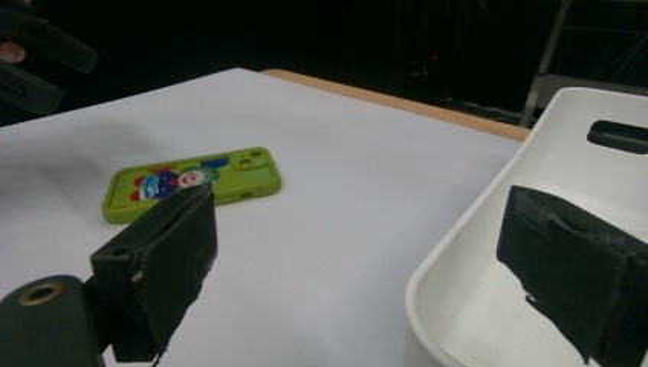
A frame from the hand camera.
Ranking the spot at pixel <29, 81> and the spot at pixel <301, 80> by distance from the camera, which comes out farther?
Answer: the spot at pixel <301, 80>
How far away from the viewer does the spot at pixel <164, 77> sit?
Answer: 116.1 centimeters
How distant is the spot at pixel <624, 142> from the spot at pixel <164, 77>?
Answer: 124.9 centimeters
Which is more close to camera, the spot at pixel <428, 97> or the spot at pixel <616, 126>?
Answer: the spot at pixel <616, 126>
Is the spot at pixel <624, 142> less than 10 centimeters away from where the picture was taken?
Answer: no
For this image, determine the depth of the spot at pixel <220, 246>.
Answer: 25.2 centimeters
